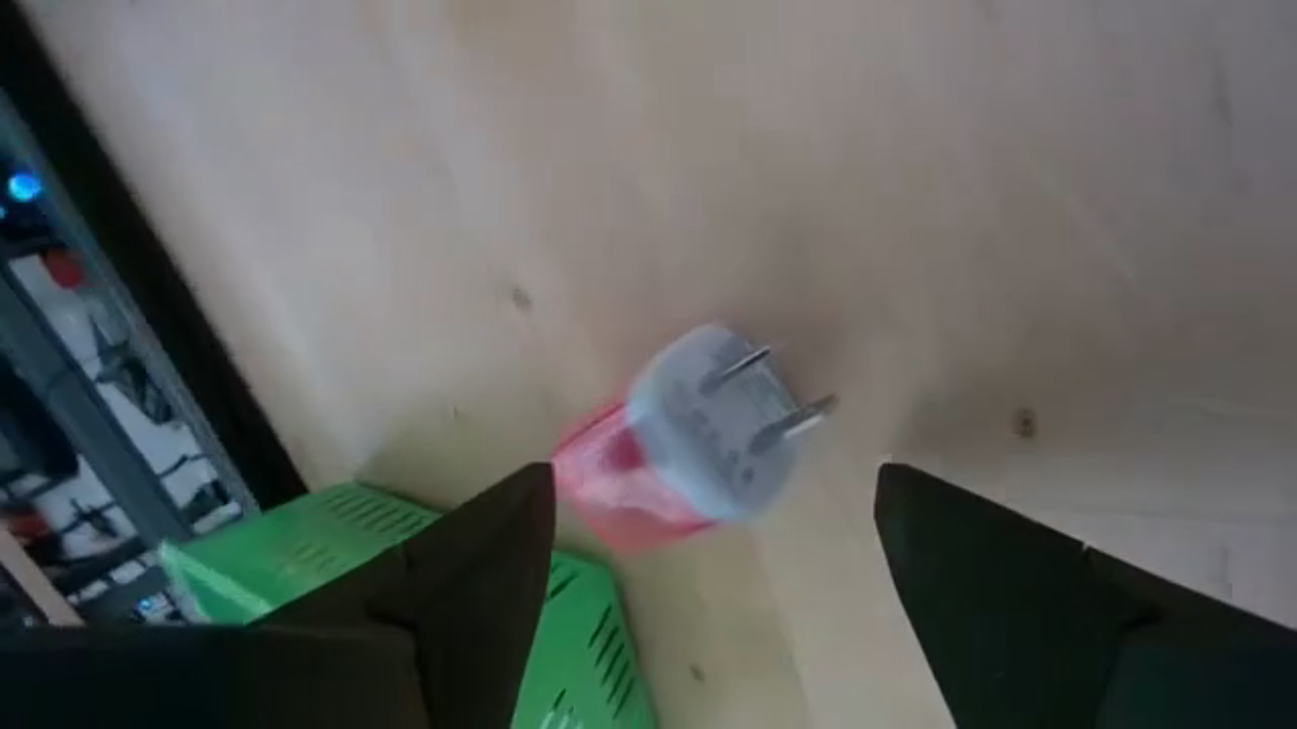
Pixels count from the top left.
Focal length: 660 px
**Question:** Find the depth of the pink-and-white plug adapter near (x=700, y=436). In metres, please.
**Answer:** The depth is 0.103 m.

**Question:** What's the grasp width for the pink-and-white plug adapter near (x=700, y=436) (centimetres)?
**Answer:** Around 2.9 cm across.

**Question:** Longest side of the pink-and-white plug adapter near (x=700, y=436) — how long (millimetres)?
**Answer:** It's about 44 mm long.

